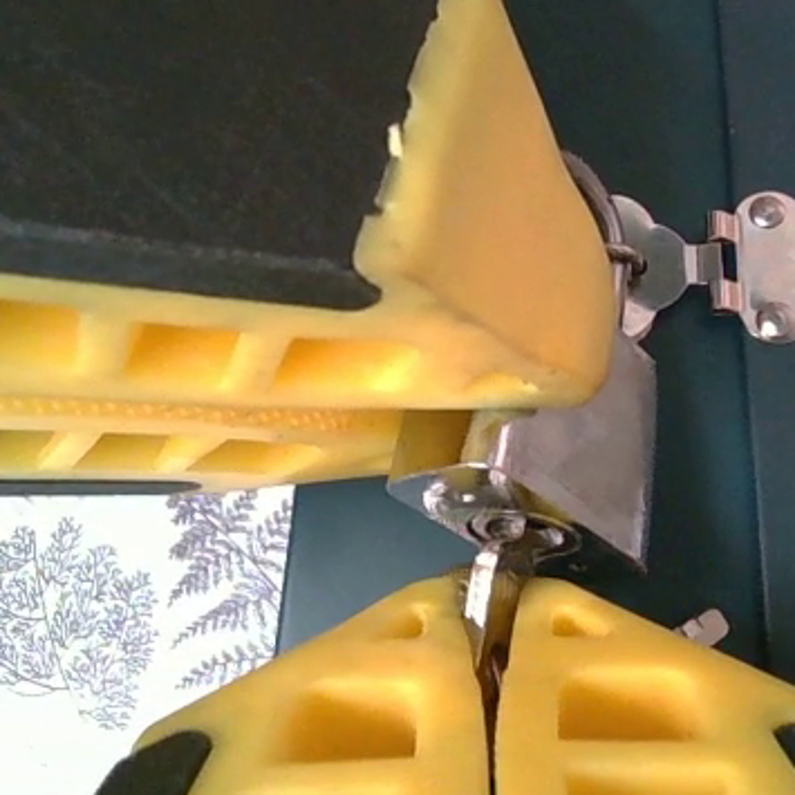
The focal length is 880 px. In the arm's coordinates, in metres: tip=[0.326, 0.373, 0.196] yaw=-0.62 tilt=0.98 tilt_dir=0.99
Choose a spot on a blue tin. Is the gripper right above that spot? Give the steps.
Blue tin: at (652, 52)
Going straight down, the gripper lands at: (524, 745)
Gap right in the picture ≈ 0.029 m
Gap up in the picture ≈ 0.092 m
Picture right, in the arm's axes = (cos(yaw), sin(yaw)) = (cos(-0.62), sin(-0.62)) = (0.814, -0.581)
Picture up, in the arm's axes = (-sin(yaw), cos(yaw)) = (0.581, 0.814)
Move = gap right * picture right + gap up * picture up = 0.029 * (0.814, -0.581) + 0.092 * (0.581, 0.814) = (0.077, 0.058) m
Target = tip + move = (0.326, 0.373) + (0.077, 0.058) = (0.403, 0.431) m
Distance to move = sqrt(0.077^2 + 0.058^2) = 0.096 m
Lined up (within 0.02 m)? 0.096 >= 0.02, so no
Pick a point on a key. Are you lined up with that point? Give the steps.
Key: at (496, 569)
Going straight down, the gripper lands at: (524, 745)
Gap right in the picture ≈ 0.002 m
Gap up in the picture ≈ 0.005 m
Picture right, in the arm's axes = (cos(yaw), sin(yaw)) = (cos(-0.62), sin(-0.62)) = (0.814, -0.581)
Picture up, in the arm's axes = (-sin(yaw), cos(yaw)) = (0.581, 0.814)
Move = gap right * picture right + gap up * picture up = 0.002 * (0.814, -0.581) + 0.005 * (0.581, 0.814) = (0.005, 0.003) m
Target = tip + move = (0.326, 0.373) + (0.005, 0.003) = (0.331, 0.376) m
Distance to move = sqrt(0.005^2 + 0.003^2) = 0.006 m
Lined up (within 0.02 m)? 0.006 < 0.02, so yes
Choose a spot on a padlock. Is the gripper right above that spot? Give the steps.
Padlock: at (596, 442)
Going straight down, the gripper lands at: (524, 745)
Gap right in the picture ≈ 0.013 m
Gap up in the picture ≈ 0.017 m
Picture right, in the arm's axes = (cos(yaw), sin(yaw)) = (cos(-0.62), sin(-0.62)) = (0.814, -0.581)
Picture up, in the arm's axes = (-sin(yaw), cos(yaw)) = (0.581, 0.814)
Move = gap right * picture right + gap up * picture up = 0.013 * (0.814, -0.581) + 0.017 * (0.581, 0.814) = (0.020, 0.006) m
Target = tip + move = (0.326, 0.373) + (0.020, 0.006) = (0.346, 0.379) m
Distance to move = sqrt(0.020^2 + 0.006^2) = 0.021 m
Lined up (within 0.02 m)? 0.021 >= 0.02, so no
